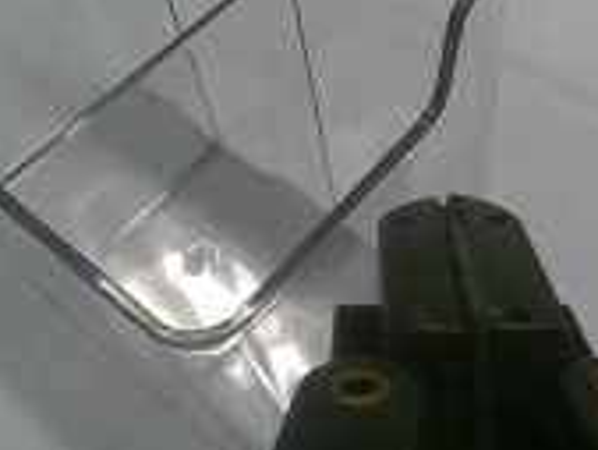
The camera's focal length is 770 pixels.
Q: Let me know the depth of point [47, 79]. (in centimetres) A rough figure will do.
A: 23
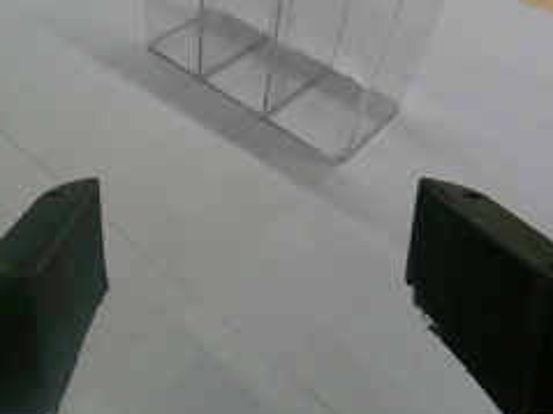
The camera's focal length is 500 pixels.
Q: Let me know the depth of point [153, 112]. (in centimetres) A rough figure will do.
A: 23
